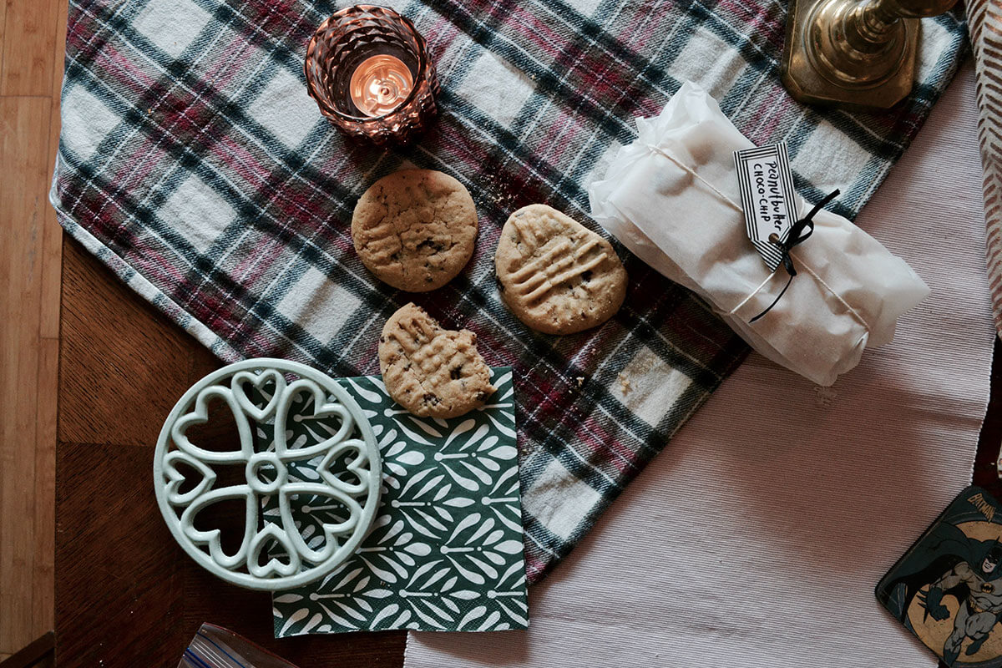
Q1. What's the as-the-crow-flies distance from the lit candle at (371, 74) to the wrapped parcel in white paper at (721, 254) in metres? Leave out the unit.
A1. 0.261

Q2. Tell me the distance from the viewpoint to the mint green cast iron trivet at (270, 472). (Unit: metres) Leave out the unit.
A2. 0.666

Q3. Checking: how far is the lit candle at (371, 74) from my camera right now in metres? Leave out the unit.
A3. 0.660

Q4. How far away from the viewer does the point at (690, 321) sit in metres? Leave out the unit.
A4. 0.670

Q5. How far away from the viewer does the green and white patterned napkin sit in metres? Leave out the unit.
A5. 0.665

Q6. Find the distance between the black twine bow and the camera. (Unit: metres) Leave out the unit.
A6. 0.608

